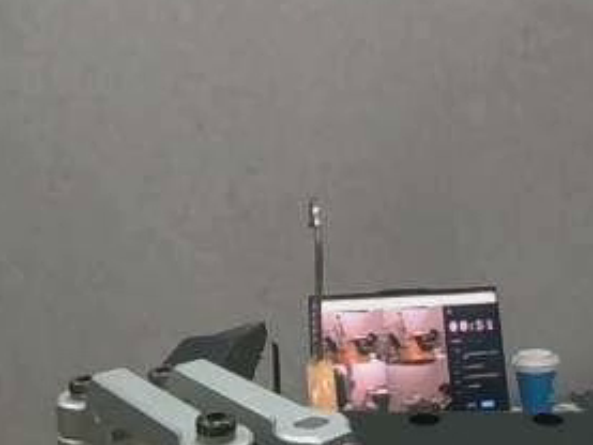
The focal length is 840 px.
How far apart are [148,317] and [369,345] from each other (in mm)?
451

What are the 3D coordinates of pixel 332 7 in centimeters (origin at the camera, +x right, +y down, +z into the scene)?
(7.5, -43.9, 168.4)

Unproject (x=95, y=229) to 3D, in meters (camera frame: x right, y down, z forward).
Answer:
(-0.376, 0.010, 1.683)

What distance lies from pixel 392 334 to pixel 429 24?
0.64m

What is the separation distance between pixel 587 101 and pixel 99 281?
104.6cm

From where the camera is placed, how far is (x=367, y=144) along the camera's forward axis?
1688 millimetres

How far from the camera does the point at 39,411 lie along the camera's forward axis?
5.526ft

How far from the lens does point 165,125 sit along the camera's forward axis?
1683 mm

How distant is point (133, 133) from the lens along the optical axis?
168.2 centimetres

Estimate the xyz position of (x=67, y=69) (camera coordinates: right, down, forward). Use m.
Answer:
(-0.435, -0.300, 1.679)

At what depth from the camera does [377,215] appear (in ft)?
5.54

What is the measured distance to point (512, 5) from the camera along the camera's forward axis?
5.542ft

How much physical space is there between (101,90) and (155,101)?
0.10 m

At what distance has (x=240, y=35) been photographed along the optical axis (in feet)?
5.52

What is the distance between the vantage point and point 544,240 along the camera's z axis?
1695 millimetres

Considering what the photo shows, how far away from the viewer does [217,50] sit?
1682 millimetres

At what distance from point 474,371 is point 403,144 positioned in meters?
0.48

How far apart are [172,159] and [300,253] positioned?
0.31m
